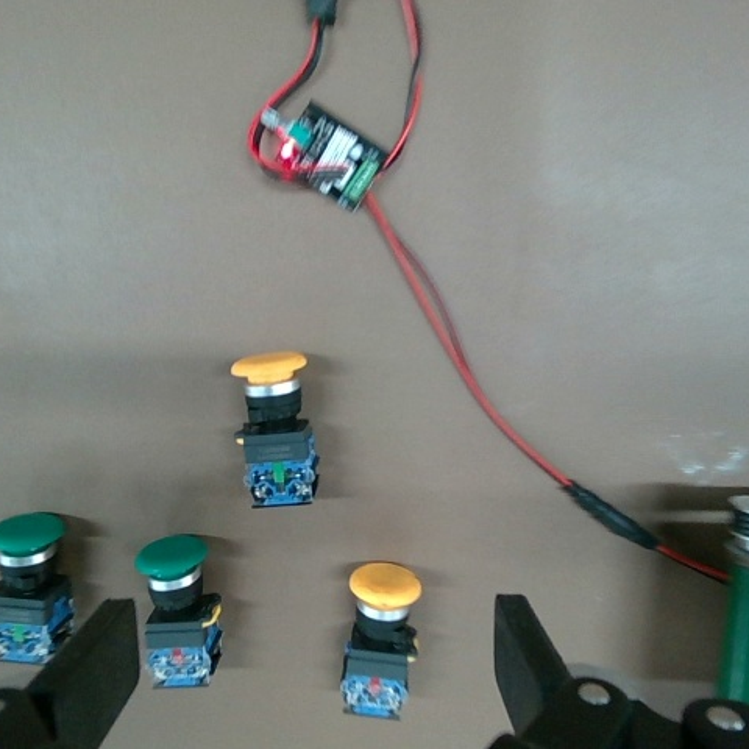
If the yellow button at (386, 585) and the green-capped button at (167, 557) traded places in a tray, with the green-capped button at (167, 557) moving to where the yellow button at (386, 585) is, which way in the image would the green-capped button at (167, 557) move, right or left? right
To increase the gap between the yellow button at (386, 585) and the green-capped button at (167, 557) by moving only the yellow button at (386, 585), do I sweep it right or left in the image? right
